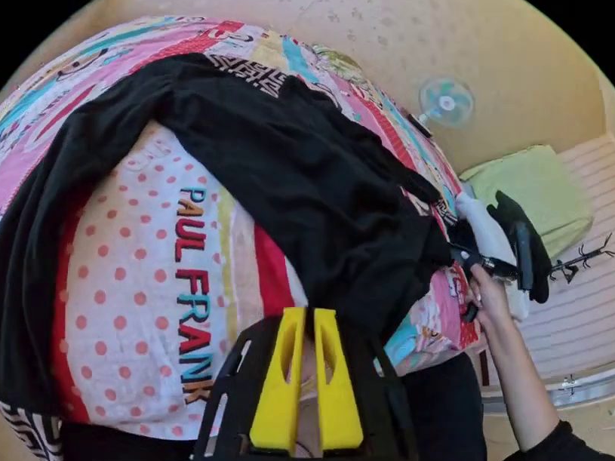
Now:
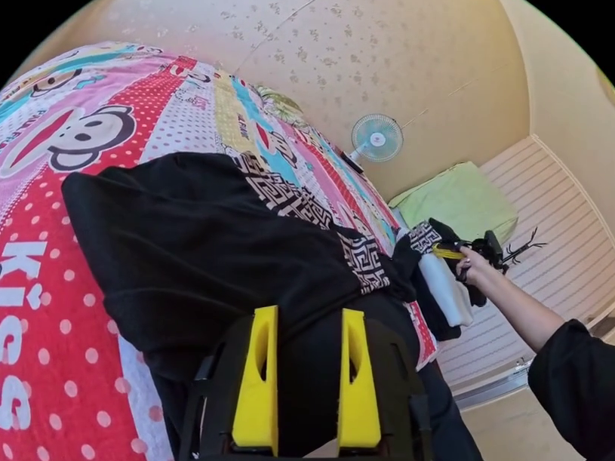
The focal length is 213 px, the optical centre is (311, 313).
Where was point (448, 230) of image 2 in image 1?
[516, 208]
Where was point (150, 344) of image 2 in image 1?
moved
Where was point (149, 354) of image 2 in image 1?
moved
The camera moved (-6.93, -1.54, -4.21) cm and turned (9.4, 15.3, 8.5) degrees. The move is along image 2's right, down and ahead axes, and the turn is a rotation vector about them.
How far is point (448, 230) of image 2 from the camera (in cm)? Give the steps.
Match in image 1: (516, 208)
Lens distortion: too large to triangulate
Depth ≈ 73.9 cm
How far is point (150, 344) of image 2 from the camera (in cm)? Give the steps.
Match in image 1: it moved, so can't triangulate
Depth ≈ 8.6 cm
